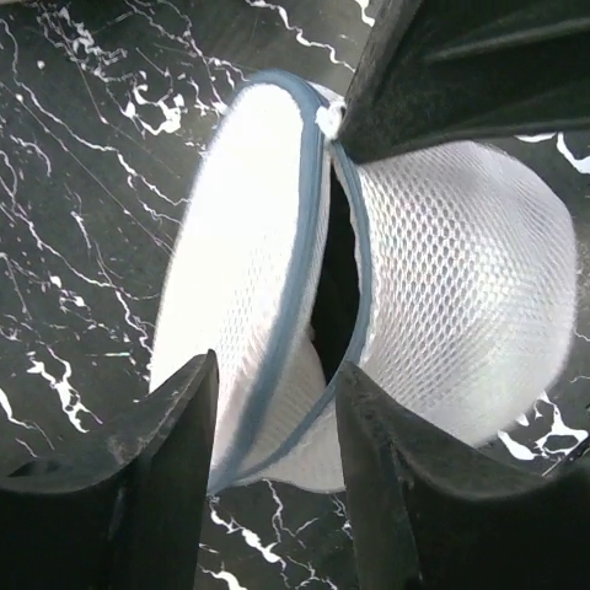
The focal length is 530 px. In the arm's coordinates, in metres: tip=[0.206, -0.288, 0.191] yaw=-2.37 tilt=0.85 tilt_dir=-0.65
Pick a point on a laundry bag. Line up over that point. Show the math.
Laundry bag: at (459, 271)
Where the gripper would land: (274, 367)
Gap right in the image ~ 0.053 m
Gap up in the image ~ 0.028 m
Image right, in the arm's axes = (cos(yaw), sin(yaw)) = (cos(-2.37), sin(-2.37)) = (-0.717, -0.697)
Image up, in the arm's axes = (-sin(yaw), cos(yaw)) = (0.697, -0.717)
Move = gap right * image right + gap up * image up = 0.053 * (-0.717, -0.697) + 0.028 * (0.697, -0.717) = (-0.018, -0.057) m
Target = tip + move = (0.206, -0.288) + (-0.018, -0.057) = (0.188, -0.345) m
Length of the move = sqrt((-0.018)**2 + (-0.057)**2) = 0.060 m
Already lined up (within 0.02 m)? 0.060 >= 0.02, so no
